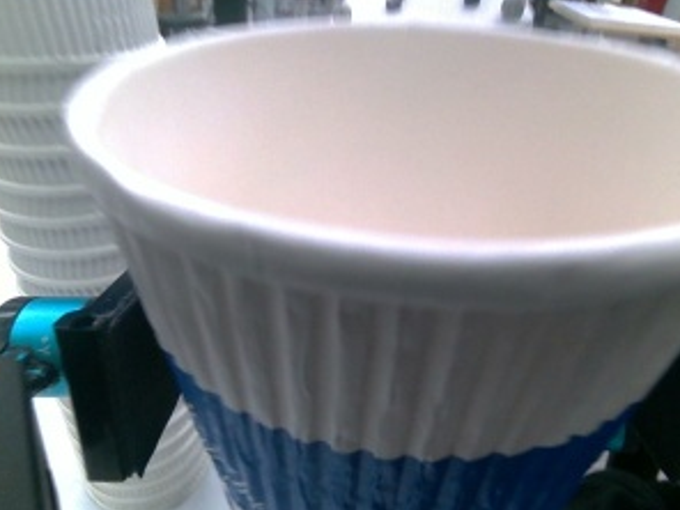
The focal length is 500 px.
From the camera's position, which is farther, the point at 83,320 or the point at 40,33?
the point at 40,33

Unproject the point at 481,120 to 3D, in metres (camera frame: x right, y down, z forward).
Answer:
(0.032, -0.030, 0.111)

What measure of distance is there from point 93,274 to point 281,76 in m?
0.147

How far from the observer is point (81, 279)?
0.685 feet

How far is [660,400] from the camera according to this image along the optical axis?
80mm

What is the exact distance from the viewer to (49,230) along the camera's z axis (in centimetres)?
19.5

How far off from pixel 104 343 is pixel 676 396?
0.286ft

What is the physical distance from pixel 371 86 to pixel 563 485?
0.085 m

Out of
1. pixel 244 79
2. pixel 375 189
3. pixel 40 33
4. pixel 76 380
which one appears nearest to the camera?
pixel 76 380

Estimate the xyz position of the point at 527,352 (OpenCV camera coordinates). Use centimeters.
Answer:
(1.7, 0.9, 4.6)

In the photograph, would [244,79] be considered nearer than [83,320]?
No

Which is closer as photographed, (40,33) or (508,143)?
(508,143)

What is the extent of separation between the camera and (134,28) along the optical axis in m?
0.181

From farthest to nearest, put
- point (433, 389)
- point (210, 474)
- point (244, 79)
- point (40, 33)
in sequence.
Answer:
1. point (210, 474)
2. point (40, 33)
3. point (244, 79)
4. point (433, 389)

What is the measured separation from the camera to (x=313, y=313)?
4.5 centimetres

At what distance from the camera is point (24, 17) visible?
159mm

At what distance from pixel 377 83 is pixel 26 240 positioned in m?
0.163

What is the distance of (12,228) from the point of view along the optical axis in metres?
0.198

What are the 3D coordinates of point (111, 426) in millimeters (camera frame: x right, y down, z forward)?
(-35, 26, 75)

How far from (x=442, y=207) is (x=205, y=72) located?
0.061m

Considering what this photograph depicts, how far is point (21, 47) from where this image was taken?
16.2cm

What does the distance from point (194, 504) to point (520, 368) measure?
12.70 inches

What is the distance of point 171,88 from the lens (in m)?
0.087
